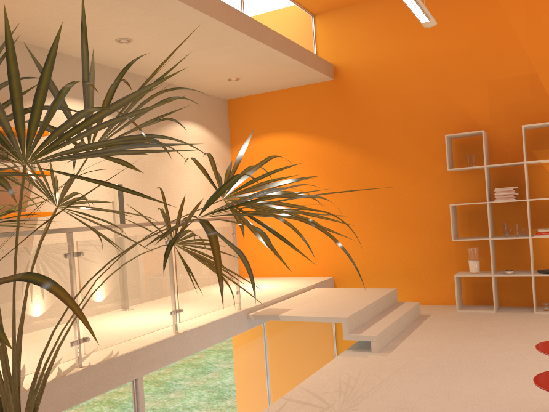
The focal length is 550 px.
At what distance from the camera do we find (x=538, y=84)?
6.13 meters

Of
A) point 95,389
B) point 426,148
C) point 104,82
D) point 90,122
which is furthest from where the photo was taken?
point 426,148

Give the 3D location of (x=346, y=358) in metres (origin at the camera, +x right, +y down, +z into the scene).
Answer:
(0.61, 1.28, 4.56)

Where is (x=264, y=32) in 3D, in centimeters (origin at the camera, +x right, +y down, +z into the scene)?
(-10, -174, 552)

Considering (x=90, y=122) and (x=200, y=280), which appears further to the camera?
(x=200, y=280)

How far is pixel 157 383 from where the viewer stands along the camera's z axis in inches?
161

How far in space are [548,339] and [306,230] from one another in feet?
11.3

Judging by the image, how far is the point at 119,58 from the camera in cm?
563

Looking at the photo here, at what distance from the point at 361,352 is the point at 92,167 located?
10.5ft

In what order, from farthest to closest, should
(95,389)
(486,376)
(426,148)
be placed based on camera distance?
(426,148) → (486,376) → (95,389)

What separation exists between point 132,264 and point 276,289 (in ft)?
9.09

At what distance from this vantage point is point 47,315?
3.24 metres

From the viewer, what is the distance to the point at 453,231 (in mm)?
6250

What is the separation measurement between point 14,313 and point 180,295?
232 cm

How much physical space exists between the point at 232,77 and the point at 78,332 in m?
4.12

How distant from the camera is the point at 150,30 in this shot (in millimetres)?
4872

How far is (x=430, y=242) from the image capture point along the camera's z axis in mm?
6689

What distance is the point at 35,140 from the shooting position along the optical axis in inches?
62.8

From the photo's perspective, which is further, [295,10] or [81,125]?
[295,10]

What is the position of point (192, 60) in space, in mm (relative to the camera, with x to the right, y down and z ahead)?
(-878, -1563, 5893)

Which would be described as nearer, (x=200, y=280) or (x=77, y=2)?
(x=77, y=2)

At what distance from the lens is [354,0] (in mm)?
6947

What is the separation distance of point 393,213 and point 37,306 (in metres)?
4.73
